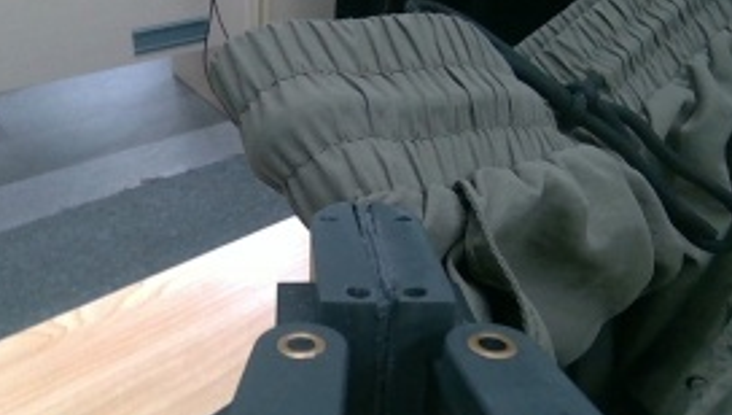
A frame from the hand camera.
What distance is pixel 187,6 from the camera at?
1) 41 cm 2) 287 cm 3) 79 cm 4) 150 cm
4

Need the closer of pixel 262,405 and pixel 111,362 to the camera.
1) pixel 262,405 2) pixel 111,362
1

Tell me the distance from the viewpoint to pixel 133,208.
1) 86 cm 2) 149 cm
2

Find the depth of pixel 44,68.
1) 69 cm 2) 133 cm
2

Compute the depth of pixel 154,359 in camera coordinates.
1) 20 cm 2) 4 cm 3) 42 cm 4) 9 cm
3

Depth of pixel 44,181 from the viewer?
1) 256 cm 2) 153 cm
2

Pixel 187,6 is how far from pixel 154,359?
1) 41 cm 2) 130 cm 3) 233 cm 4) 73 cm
2

